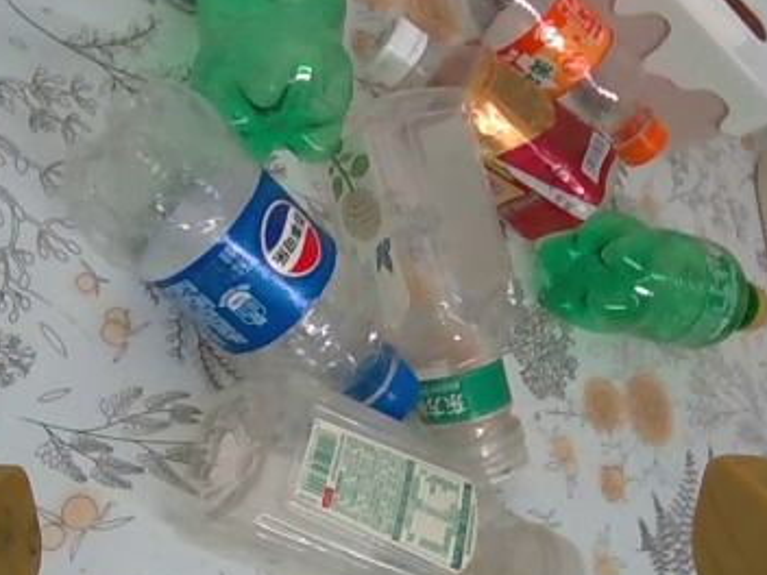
Prompt: Do you agree or disagree: the gripper isn't to the left of the Pepsi bottle at pixel (171, 197) in the wrist camera image.
Response: Agree.

Prompt: Suppose a camera move to centre the Pepsi bottle at pixel (171, 197) is too small. Which side of centre will the Pepsi bottle at pixel (171, 197) still be on, left or right?
Response: Left.

